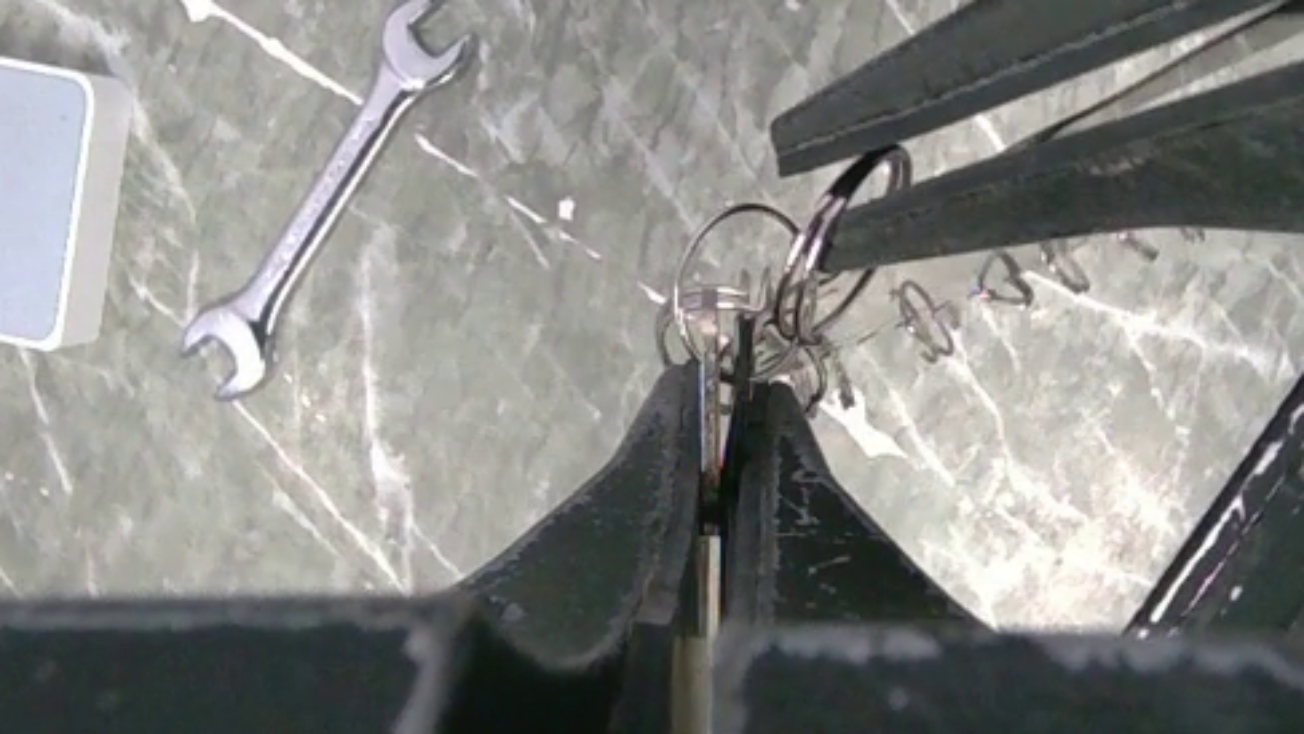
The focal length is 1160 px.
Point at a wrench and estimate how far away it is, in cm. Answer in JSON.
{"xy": [239, 322], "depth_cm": 43.8}
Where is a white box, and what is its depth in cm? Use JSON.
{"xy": [17, 124], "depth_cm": 42.3}
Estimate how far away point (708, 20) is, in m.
0.42
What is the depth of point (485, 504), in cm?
43.7
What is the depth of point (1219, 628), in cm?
41.4
